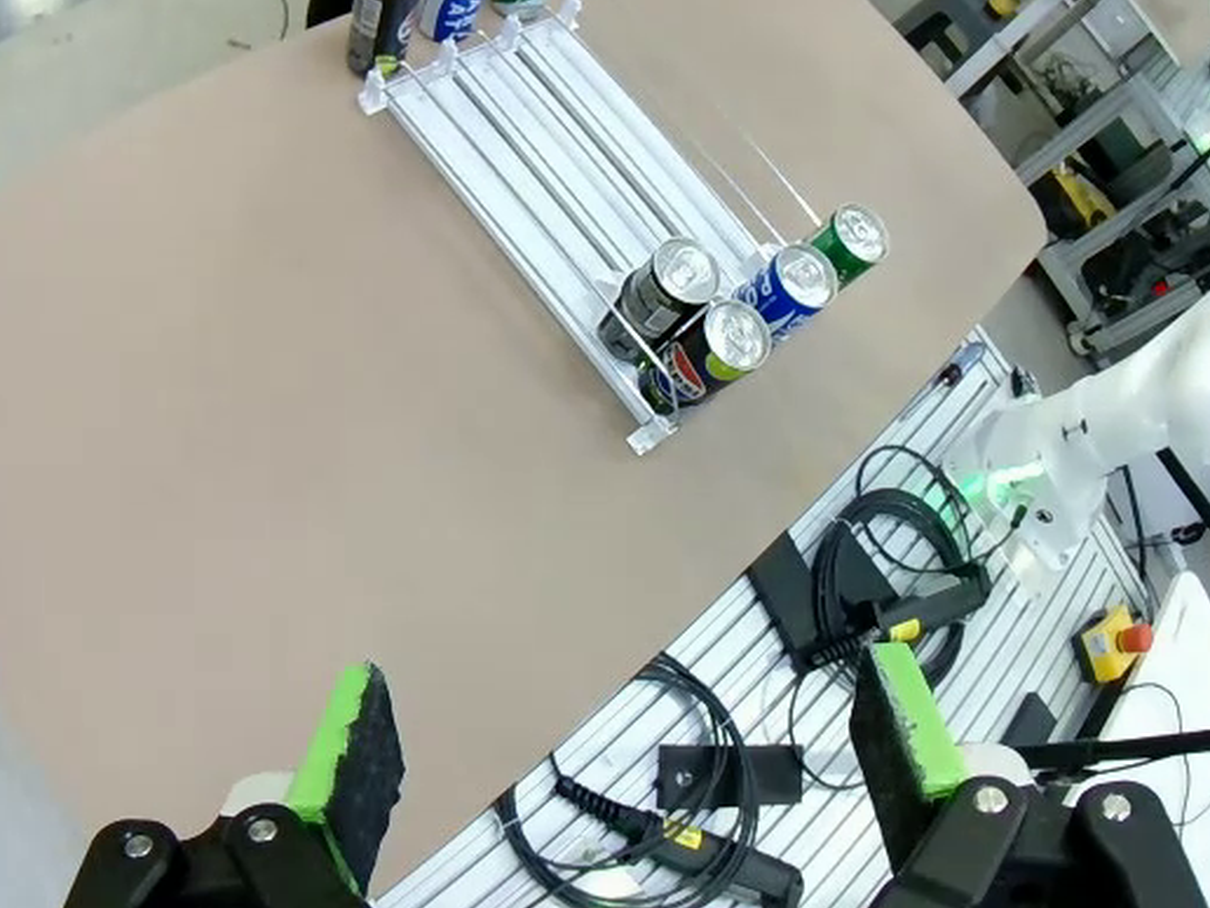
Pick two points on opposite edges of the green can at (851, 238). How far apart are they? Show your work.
Real size: about 4.8 cm
Endpoints: (834, 214), (870, 266)
Apparent size = sqrt((870 - 834)^2 + (266 - 214)^2) = 63 px
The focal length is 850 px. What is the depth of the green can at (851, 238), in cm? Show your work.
Depth = focal length * real size / apparent size = 850 * 4.8 / 63 = 64.8 cm
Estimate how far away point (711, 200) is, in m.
0.75
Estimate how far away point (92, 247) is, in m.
0.56
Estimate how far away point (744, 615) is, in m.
0.81
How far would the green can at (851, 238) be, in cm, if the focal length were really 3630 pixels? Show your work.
Depth = focal length * real size / apparent size = 3630 * 4.8 / 63 = 276.6 cm
